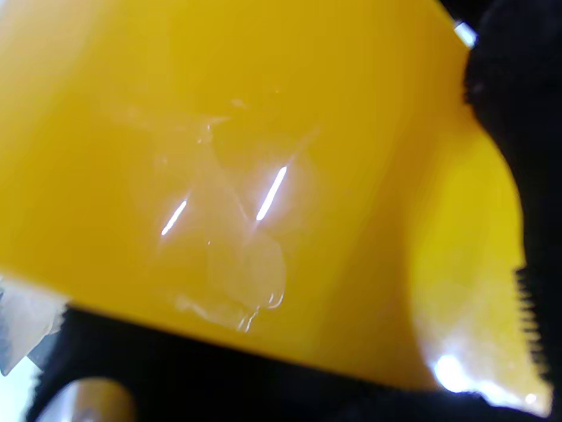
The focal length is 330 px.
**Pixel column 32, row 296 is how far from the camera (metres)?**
Its depth is about 0.524 metres.

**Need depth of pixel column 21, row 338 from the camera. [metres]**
Roughly 0.522 metres from the viewpoint.

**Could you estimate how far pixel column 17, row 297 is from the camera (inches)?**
Approximately 20.6 inches.

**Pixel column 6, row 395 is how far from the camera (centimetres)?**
I'd say 52.5 centimetres.

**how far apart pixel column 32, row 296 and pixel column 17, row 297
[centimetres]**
About 2.6 centimetres.

